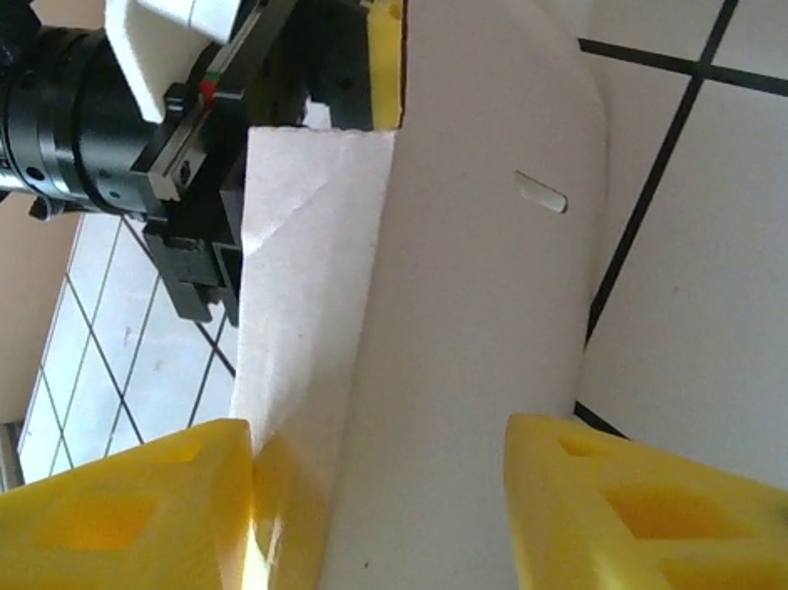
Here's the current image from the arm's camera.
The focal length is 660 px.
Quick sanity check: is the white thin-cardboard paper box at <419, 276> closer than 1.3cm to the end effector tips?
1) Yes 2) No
2
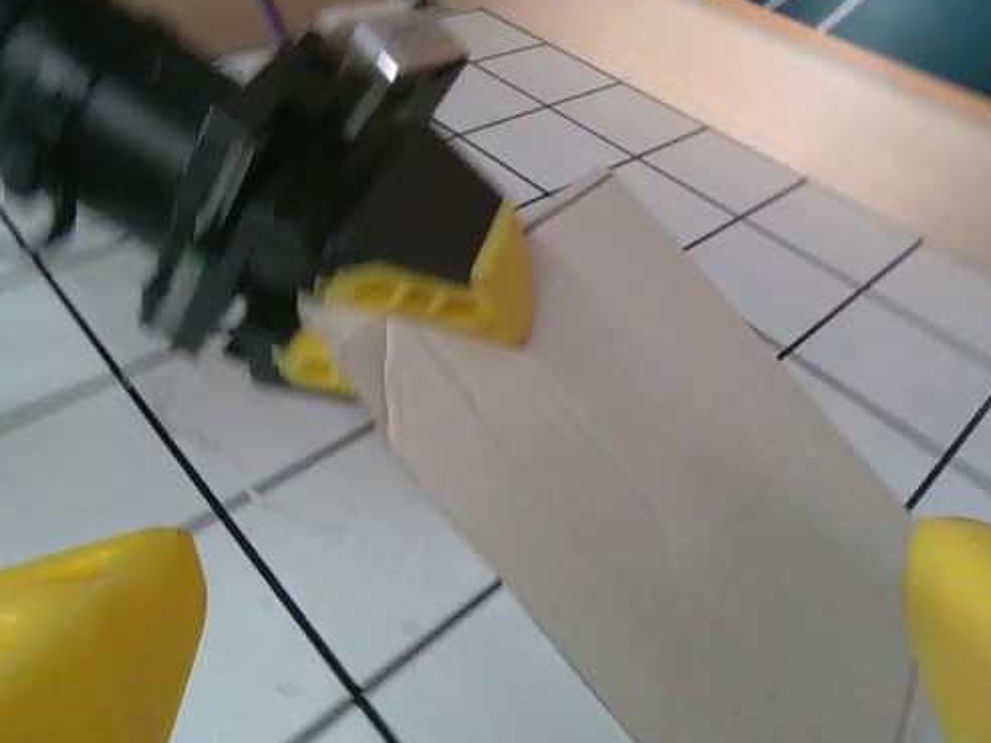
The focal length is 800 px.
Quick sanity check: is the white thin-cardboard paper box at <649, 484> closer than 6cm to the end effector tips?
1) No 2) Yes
1
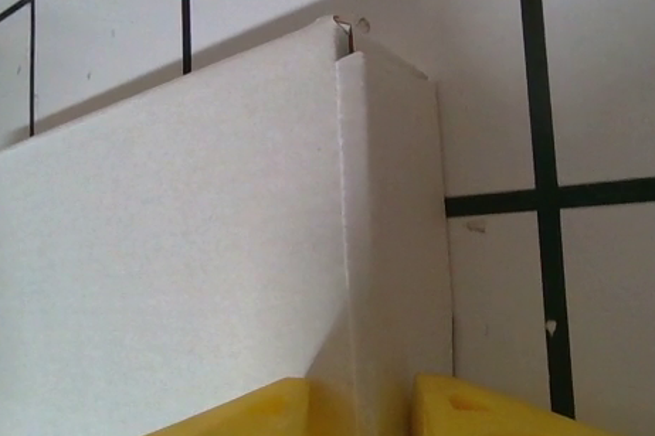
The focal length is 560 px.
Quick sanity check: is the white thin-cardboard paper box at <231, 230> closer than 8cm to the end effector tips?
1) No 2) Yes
2
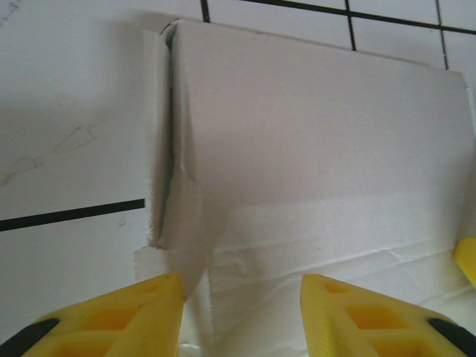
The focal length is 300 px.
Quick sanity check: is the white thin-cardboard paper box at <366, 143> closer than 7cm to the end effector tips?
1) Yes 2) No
2
